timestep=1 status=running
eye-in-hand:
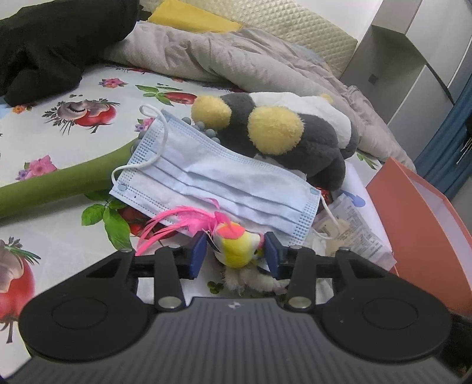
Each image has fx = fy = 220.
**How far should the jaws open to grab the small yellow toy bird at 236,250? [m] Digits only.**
0.033

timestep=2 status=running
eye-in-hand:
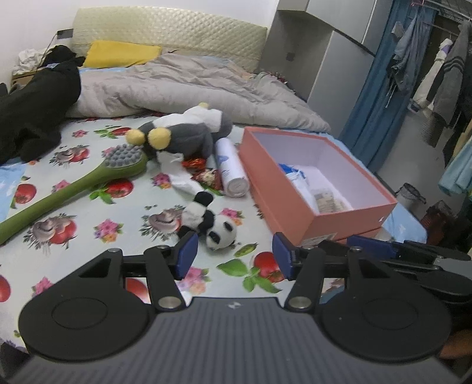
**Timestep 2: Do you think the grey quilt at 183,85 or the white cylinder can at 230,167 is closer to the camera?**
white cylinder can

